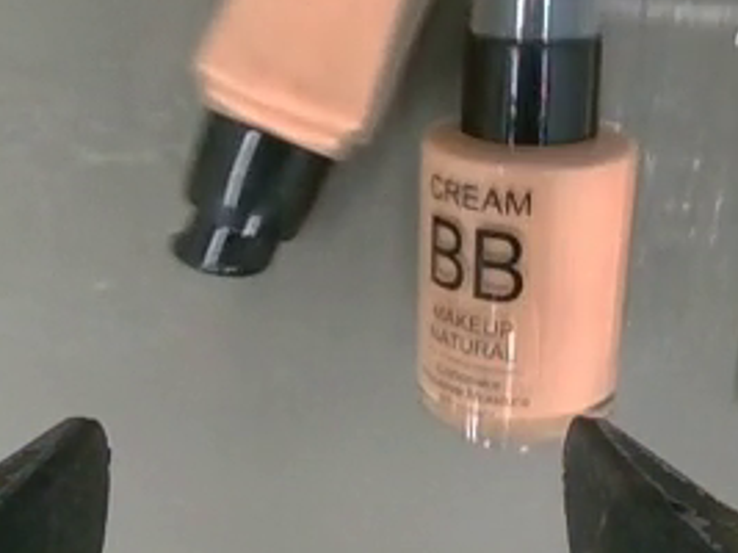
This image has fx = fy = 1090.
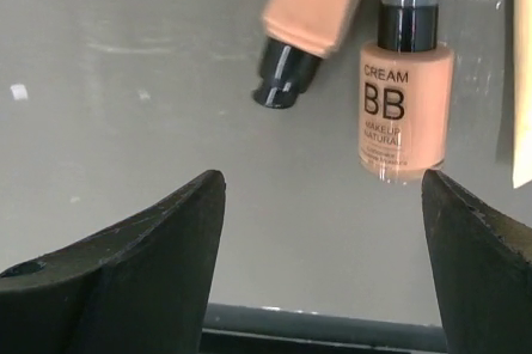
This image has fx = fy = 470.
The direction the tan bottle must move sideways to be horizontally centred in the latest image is left.
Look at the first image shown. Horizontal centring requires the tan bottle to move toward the left.
